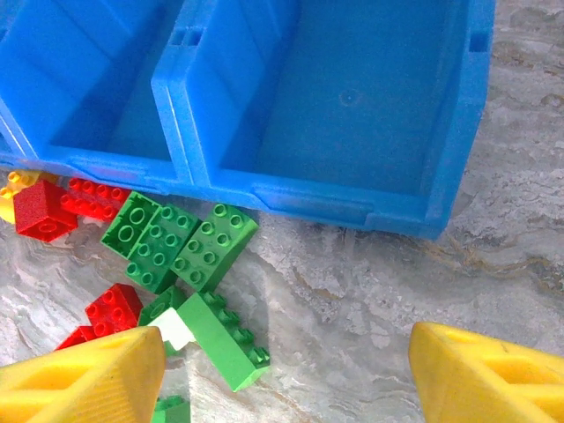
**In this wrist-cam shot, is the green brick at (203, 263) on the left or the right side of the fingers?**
left

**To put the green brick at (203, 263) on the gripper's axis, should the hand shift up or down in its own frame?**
down

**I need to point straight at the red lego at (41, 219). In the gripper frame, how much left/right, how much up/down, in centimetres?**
left by 19.7 centimetres, down by 5.2 centimetres

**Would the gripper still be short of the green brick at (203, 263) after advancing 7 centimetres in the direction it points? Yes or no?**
yes

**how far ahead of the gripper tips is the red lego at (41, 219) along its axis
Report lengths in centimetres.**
about 17.9 centimetres

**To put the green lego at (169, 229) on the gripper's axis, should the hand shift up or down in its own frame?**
down

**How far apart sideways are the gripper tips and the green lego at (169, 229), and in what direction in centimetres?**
left by 8.7 centimetres

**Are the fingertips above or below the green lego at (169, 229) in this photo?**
below

